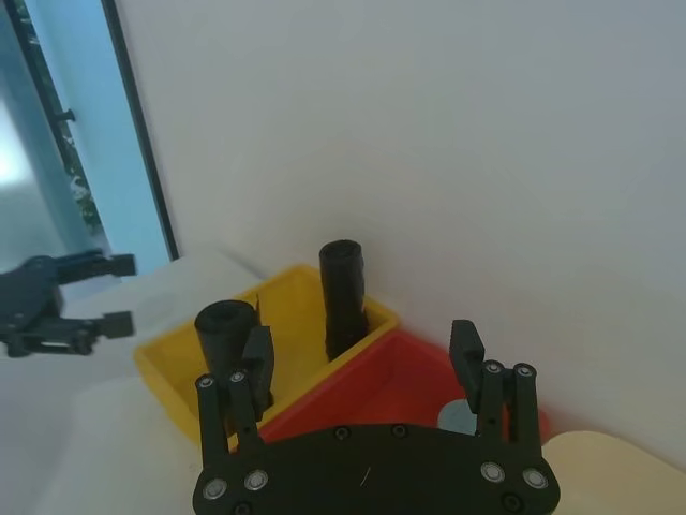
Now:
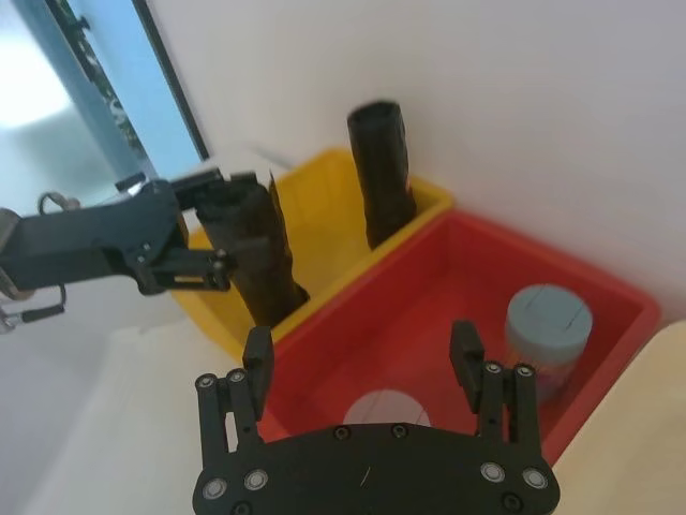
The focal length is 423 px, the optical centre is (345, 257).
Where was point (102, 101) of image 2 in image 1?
[64, 175]
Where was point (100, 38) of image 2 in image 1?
[83, 129]
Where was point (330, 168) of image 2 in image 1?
[297, 283]
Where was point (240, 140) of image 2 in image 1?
[212, 241]
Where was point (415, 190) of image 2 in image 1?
[369, 311]
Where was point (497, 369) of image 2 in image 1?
on the gripper
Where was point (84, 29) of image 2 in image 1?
[68, 120]
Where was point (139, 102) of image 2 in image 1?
[110, 189]
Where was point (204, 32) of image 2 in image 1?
[195, 153]
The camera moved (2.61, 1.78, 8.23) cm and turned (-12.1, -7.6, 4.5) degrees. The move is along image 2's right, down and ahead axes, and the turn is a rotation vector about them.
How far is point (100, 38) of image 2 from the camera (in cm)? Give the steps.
Same point in image 1: (83, 129)
Lens distortion: small
Corrected for the turn = (83, 129) rotated by (12.1, 7.6, -4.5) degrees = (125, 57)
Shift in x = 125 - 100 = 25 px
Pixels from centre = 125 - 345 = -220 px
Depth = (focal length * move right - pixels from centre * move ahead) / shift = (423 * 2.61 - (-220) * 8.23) / 25 = (1104.03 - (-1810.6)) / 25 = 2914.63 / 25 = 116.6 cm
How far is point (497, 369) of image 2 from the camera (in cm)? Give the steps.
Same point in image 1: it moves with the camera, so can't triangulate
Depth ≈ 14.9 cm
